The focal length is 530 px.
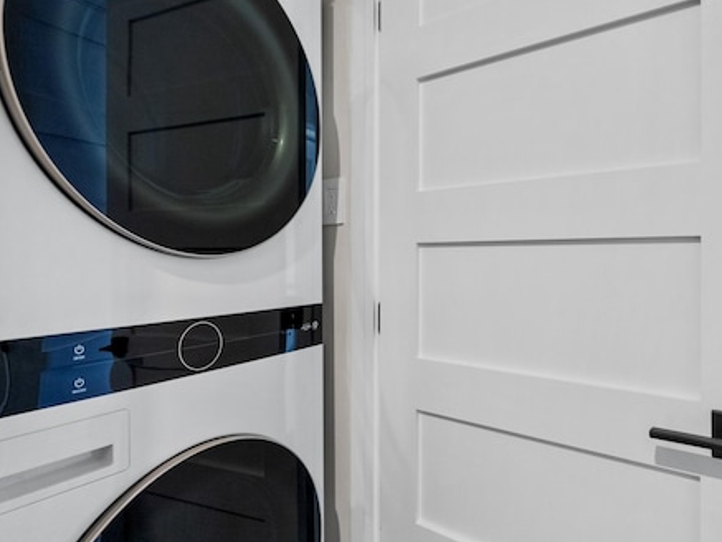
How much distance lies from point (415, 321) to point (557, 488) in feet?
1.61

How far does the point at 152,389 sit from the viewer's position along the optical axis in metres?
0.92

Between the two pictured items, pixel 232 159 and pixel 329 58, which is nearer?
pixel 232 159

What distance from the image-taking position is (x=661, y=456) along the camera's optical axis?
917mm

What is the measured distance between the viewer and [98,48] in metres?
0.82

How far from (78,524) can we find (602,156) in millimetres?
1057

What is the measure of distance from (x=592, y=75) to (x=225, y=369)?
908 millimetres

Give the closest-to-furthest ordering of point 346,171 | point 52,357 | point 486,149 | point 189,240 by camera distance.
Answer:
1. point 52,357
2. point 189,240
3. point 486,149
4. point 346,171

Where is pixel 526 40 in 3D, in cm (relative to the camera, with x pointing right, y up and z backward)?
(35, 48, -107)

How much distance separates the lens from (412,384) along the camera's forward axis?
134cm

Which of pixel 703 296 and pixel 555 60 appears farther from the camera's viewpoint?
pixel 555 60

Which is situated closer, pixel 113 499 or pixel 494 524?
pixel 113 499

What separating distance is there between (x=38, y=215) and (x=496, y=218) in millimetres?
817

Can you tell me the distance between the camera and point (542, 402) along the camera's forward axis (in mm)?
1075

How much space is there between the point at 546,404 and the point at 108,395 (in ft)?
2.60

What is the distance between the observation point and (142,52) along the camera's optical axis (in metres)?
0.89

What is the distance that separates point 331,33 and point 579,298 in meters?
0.98

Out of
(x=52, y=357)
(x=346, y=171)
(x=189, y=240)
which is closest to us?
(x=52, y=357)

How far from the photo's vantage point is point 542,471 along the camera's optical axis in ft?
3.58

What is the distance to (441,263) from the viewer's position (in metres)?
1.26

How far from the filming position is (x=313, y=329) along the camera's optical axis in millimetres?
1257

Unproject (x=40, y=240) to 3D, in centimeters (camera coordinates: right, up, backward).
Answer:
(-43, 4, -77)

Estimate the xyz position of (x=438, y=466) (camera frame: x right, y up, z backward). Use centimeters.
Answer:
(19, -47, -129)
